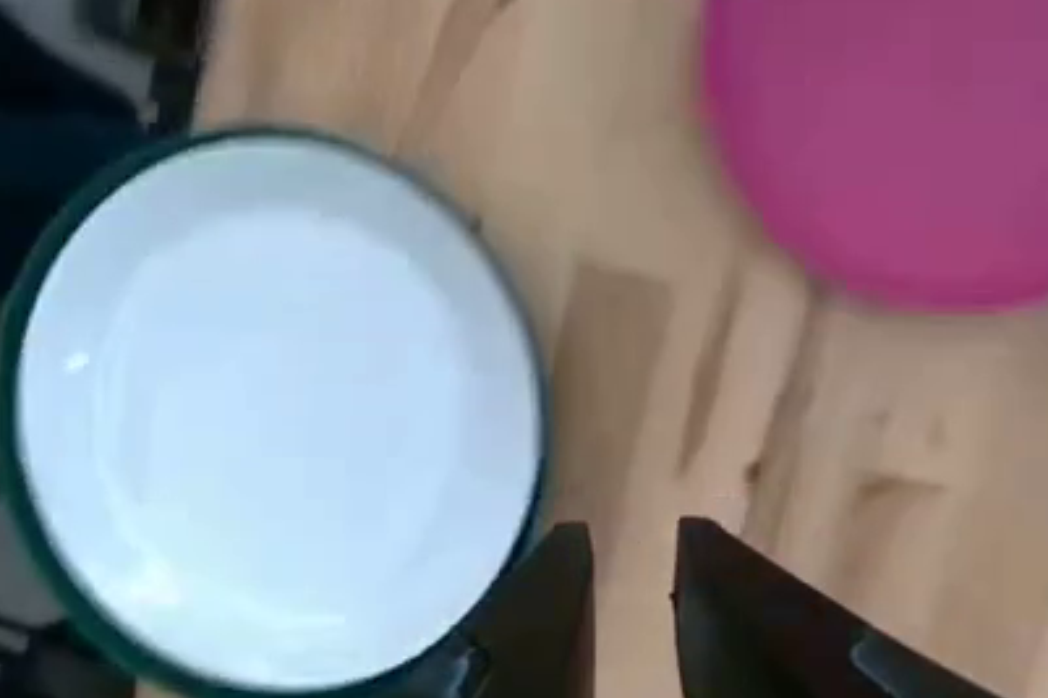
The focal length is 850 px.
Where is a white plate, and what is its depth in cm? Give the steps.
Location: (273, 443)
Edges: (273, 134), (273, 691)
Span in pixels = 691 - 134 = 557 px
True span ≈ 23.7 cm
Depth = focal length · true span / span in pixels = 850 · 23.7 / 557 = 36.2 cm
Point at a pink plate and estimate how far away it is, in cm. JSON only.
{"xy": [981, 108], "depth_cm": 32.9}
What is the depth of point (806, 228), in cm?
34.4
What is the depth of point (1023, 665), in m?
0.351
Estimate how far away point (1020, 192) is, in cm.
32.9
